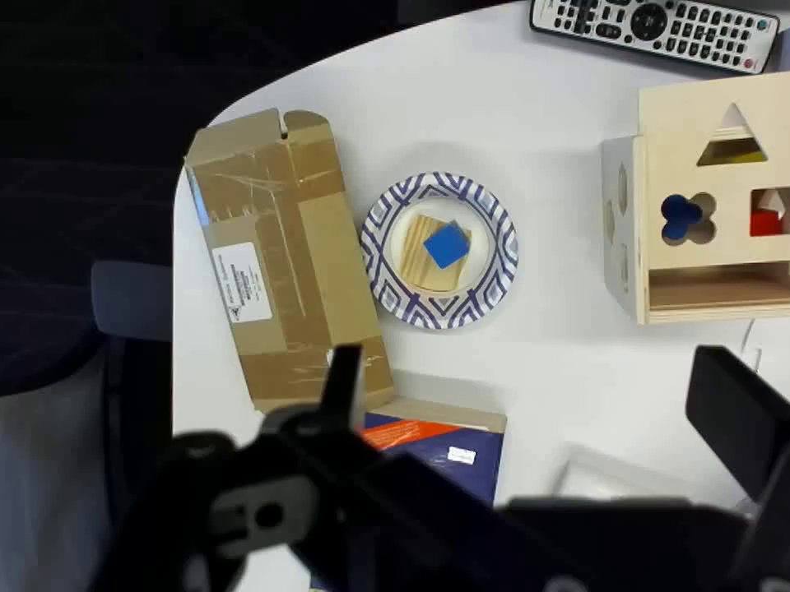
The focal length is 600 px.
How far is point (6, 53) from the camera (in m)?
1.35
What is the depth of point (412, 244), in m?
0.60
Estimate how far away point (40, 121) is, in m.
1.36
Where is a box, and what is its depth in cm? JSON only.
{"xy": [733, 209], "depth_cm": 43.7}
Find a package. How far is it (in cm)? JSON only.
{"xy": [291, 263], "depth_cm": 55.0}
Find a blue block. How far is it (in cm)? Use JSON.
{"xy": [448, 244], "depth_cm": 56.5}
